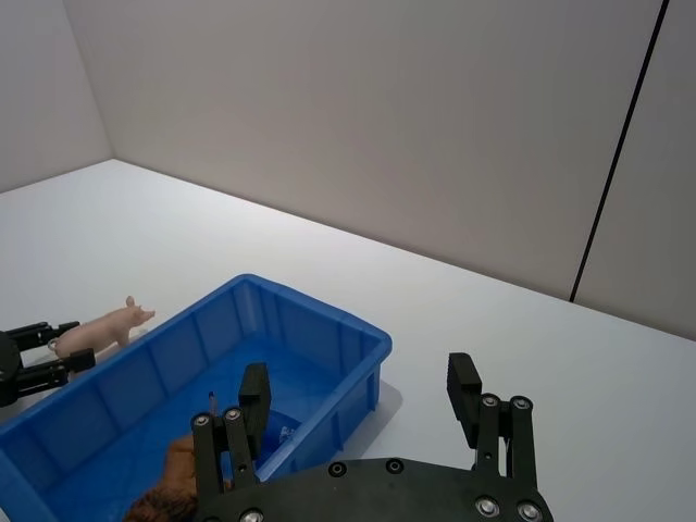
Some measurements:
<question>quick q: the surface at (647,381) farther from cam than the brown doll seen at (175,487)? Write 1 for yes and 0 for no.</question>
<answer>1</answer>
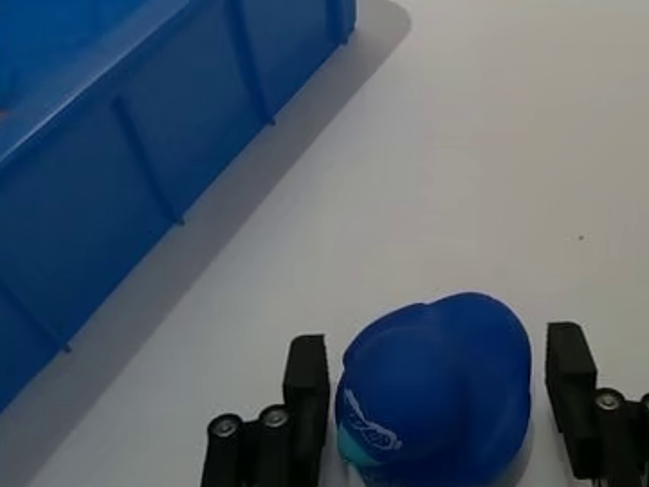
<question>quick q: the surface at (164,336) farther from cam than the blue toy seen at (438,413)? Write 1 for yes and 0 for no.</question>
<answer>1</answer>
